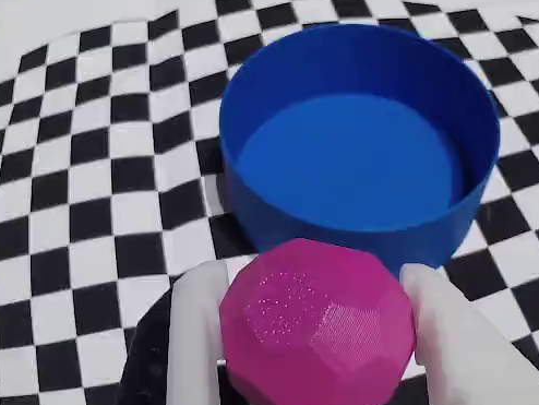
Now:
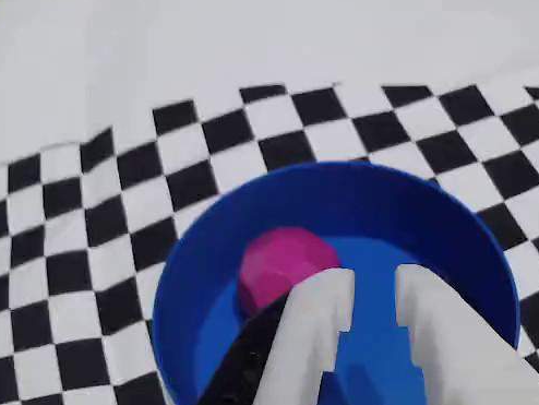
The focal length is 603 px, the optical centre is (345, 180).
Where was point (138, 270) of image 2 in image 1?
[193, 106]
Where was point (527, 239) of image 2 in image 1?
[509, 116]
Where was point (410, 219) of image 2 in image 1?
[419, 79]
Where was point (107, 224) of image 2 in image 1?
[169, 75]
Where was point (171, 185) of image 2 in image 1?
[228, 49]
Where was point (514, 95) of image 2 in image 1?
[507, 20]
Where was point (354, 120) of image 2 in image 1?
[378, 20]
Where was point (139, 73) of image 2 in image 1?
out of view
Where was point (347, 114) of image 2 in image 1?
[373, 15]
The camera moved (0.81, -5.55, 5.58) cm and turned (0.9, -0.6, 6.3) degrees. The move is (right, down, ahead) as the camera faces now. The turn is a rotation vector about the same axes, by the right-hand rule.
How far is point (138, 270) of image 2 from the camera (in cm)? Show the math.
In image 1: (193, 106)
Lens distortion: too large to triangulate
Estimated depth ≈ 21.1 cm
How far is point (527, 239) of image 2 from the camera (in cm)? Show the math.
In image 1: (509, 116)
Lens distortion: too large to triangulate
Estimated depth ≈ 20.9 cm
